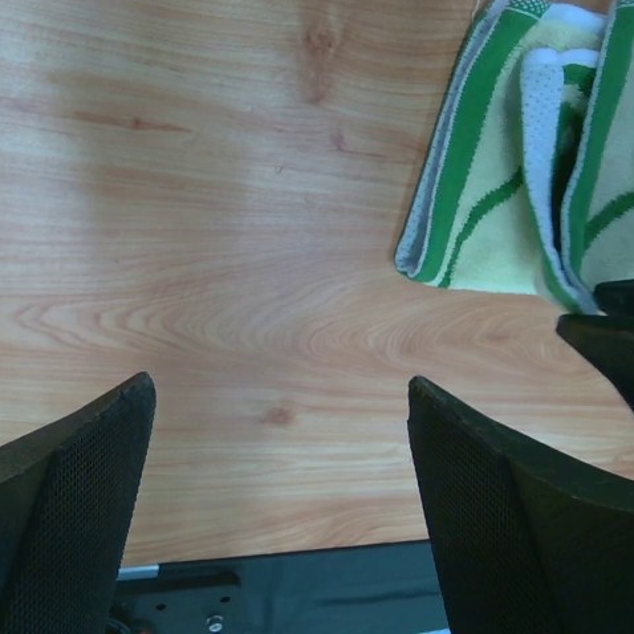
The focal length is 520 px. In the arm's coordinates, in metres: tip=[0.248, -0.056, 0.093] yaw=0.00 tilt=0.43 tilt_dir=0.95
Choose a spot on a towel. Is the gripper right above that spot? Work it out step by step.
Towel: pixel (470, 235)
Spot straight below the gripper: (230, 270)
Gap right in the image ≈ 0.107 m
Gap up in the image ≈ 0.010 m
Image right, in the arm's axes = (cos(yaw), sin(yaw)) = (cos(0.00), sin(0.00)) = (1.000, 0.000)
Image up, in the arm's axes = (-sin(yaw), cos(yaw)) = (0.000, 1.000)
Move = gap right · image right + gap up · image up = 0.107 · (1.000, 0.000) + 0.010 · (0.000, 1.000) = (0.107, 0.010) m
New position = tip + move = (0.248, -0.056) + (0.107, 0.010) = (0.355, -0.046) m
Length of the move = √(0.107² + 0.010²) = 0.107 m
Lined up (within 0.02 m)? 0.107 ≥ 0.02, so no
